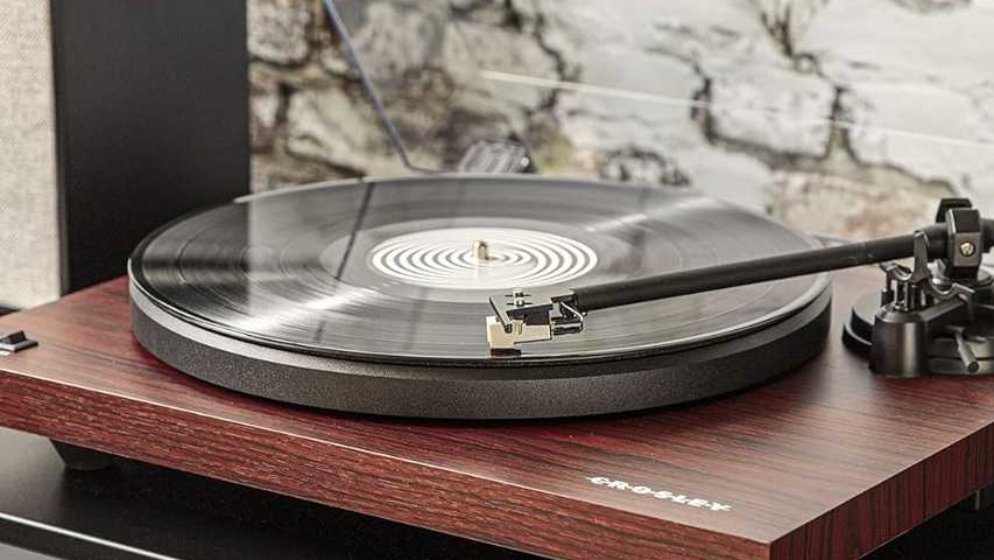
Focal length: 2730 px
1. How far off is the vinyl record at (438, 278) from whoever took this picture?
It's roughly 1.23 metres from the lens.
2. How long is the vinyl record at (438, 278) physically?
around 0.30 metres
